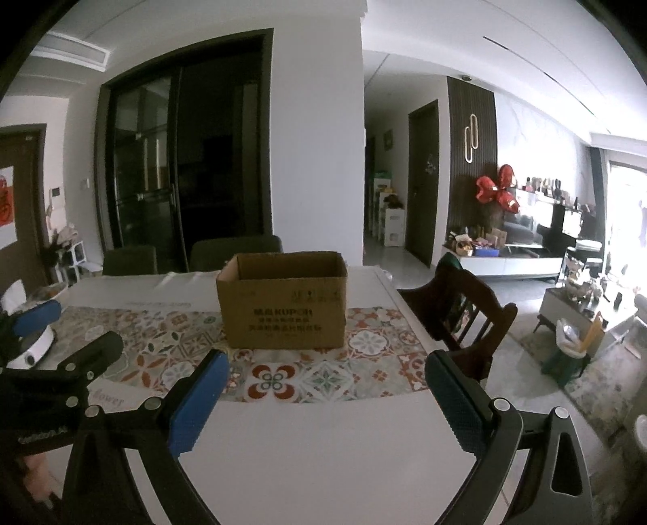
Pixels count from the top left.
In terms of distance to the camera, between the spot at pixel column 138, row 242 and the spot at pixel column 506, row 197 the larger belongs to the spot at pixel column 506, row 197.
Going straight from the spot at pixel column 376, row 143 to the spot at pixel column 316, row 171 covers 3.46 metres.
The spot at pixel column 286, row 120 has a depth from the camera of 1.31 metres.
